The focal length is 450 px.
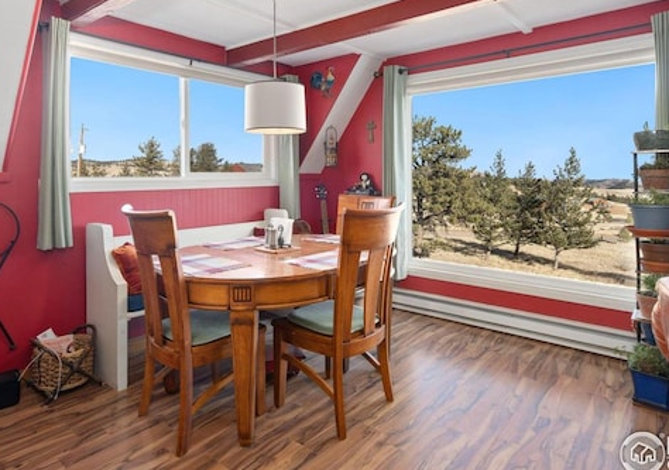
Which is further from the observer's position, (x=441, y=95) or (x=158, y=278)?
(x=441, y=95)

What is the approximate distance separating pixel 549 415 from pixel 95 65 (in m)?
3.63

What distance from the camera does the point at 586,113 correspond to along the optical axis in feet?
11.2

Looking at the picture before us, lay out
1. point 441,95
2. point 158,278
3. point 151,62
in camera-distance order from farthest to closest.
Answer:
point 441,95 → point 151,62 → point 158,278

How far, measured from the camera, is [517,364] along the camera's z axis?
3024mm

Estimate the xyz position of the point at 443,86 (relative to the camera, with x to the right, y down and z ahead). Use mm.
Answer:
(966, -1311, 3870)

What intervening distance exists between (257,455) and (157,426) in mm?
587

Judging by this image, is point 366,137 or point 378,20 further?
point 366,137

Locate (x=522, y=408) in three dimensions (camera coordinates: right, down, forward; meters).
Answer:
(1.01, 0.92, 2.46)

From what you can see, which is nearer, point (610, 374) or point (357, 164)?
point (610, 374)

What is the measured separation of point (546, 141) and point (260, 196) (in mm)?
2587

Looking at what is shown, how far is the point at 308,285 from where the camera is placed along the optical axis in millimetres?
2165

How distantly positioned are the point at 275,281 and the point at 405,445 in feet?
3.15

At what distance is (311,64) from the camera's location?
4410mm

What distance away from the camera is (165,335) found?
2272 mm

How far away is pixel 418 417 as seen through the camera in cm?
239

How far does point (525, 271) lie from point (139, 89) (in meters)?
3.49

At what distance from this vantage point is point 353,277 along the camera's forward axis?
2162 millimetres

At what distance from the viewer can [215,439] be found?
7.25ft

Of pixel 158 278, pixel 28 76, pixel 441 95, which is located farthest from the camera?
pixel 441 95

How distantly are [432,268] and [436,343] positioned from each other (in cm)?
89

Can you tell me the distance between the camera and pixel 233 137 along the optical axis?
417 centimetres

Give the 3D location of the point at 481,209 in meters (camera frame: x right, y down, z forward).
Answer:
(1.34, -0.24, 4.06)
